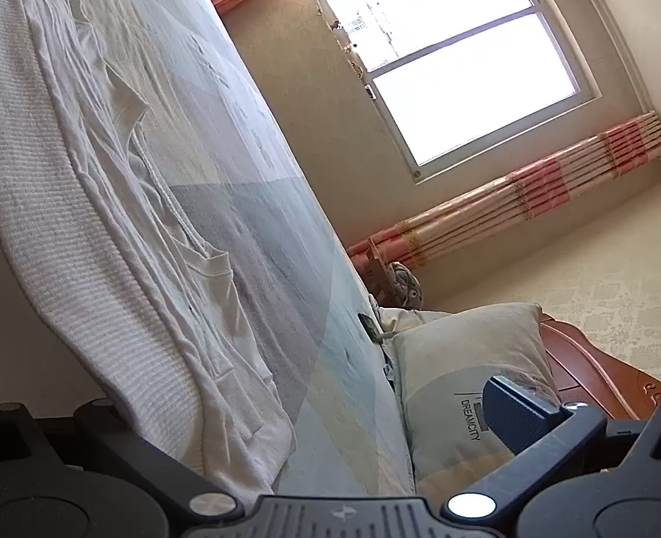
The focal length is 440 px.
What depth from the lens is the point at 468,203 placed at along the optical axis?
7.584 feet

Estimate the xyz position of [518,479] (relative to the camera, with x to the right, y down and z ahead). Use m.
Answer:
(0.031, 0.034, 0.061)

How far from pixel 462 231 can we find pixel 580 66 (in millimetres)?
1400

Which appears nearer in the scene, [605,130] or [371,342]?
[371,342]

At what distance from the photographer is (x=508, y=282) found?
2.28m

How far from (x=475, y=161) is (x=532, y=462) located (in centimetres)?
257.6

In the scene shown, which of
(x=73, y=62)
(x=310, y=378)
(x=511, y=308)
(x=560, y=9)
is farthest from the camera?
(x=560, y=9)

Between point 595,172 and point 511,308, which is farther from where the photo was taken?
point 595,172

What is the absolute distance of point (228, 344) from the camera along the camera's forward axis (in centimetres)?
32.4

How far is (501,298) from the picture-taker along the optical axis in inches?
84.87

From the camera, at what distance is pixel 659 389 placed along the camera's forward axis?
0.91 m

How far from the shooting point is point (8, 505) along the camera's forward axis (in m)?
0.05

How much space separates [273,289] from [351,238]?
200.8 centimetres

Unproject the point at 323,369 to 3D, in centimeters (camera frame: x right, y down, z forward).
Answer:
(-0.9, 12.3, 53.5)

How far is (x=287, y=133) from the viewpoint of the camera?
2403 millimetres

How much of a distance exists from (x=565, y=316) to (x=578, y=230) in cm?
98.2

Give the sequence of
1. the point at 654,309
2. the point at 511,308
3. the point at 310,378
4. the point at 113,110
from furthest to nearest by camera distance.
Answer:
the point at 654,309 → the point at 511,308 → the point at 310,378 → the point at 113,110

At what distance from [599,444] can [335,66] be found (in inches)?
100.67

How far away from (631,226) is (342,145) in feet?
5.59

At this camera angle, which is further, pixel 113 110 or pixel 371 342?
pixel 371 342

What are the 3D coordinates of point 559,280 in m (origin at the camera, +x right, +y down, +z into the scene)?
(1.130, 0.054, 1.969)

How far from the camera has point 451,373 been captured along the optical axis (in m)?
0.87

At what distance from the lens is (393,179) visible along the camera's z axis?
245.5 centimetres
